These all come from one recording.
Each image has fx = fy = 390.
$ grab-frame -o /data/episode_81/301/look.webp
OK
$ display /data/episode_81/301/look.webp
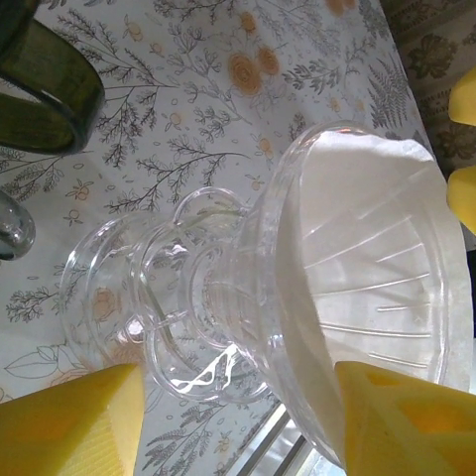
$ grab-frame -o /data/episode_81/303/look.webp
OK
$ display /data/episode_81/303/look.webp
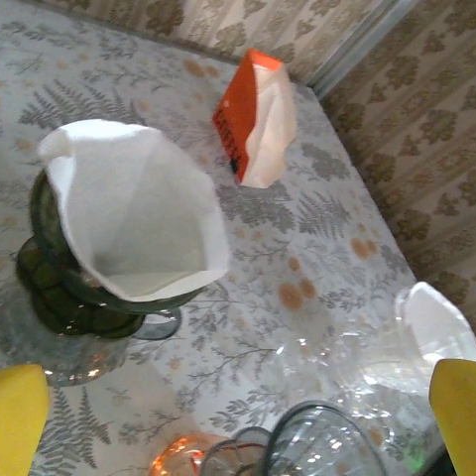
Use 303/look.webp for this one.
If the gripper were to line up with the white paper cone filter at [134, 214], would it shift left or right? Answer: left
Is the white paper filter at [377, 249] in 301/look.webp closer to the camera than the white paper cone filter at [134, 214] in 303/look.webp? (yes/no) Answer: Yes.
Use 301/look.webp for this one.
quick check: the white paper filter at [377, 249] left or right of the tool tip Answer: right
